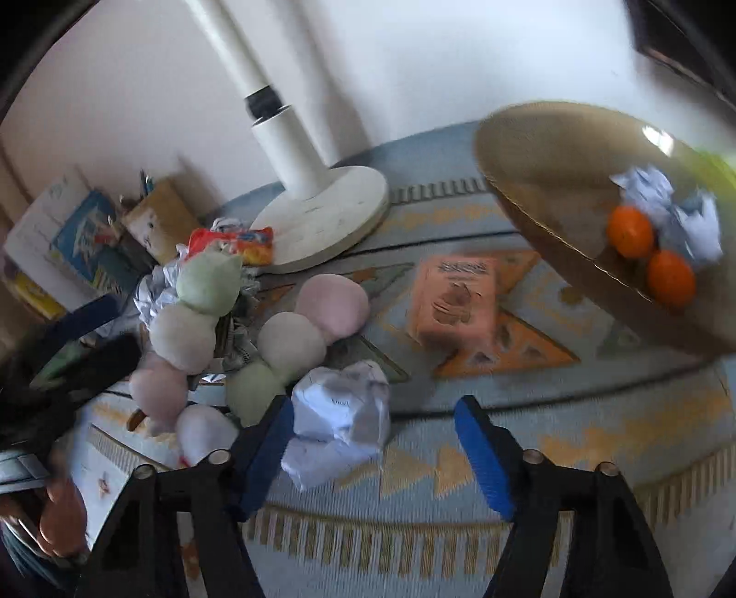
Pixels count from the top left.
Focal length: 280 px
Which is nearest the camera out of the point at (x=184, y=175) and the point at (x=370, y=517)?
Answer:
the point at (x=370, y=517)
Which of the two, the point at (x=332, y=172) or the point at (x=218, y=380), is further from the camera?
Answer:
the point at (x=332, y=172)
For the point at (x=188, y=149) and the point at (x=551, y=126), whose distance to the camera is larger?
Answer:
the point at (x=188, y=149)
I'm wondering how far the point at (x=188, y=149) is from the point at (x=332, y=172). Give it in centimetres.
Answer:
~21.5 cm
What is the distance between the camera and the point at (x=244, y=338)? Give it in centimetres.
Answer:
~17.9 cm
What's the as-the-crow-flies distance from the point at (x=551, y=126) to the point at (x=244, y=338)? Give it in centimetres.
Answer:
~30.9 cm
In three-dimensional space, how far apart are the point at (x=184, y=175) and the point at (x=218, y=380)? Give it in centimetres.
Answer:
~32.1 cm
